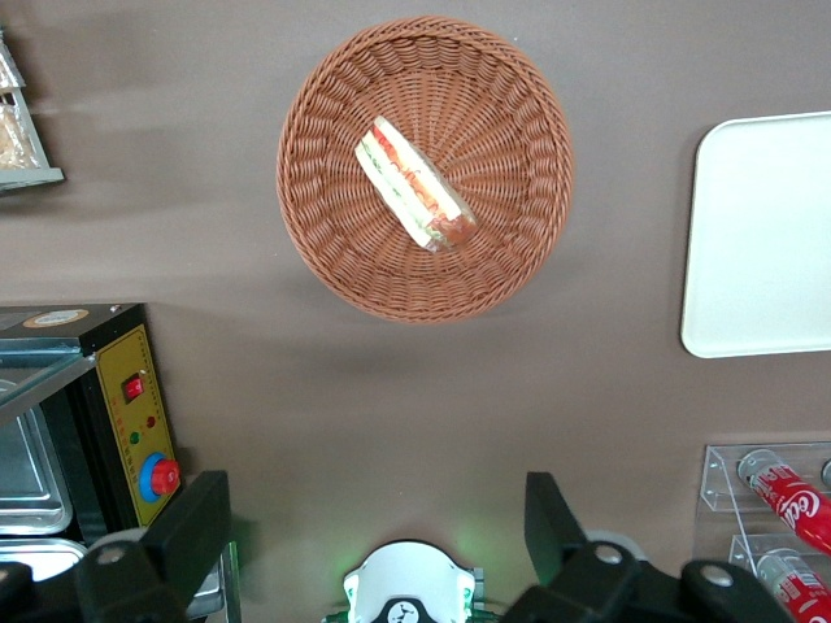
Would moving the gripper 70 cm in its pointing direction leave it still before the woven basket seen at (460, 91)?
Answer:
no
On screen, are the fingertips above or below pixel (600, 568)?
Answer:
above
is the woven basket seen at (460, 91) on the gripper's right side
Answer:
yes
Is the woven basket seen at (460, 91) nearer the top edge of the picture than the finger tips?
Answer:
yes
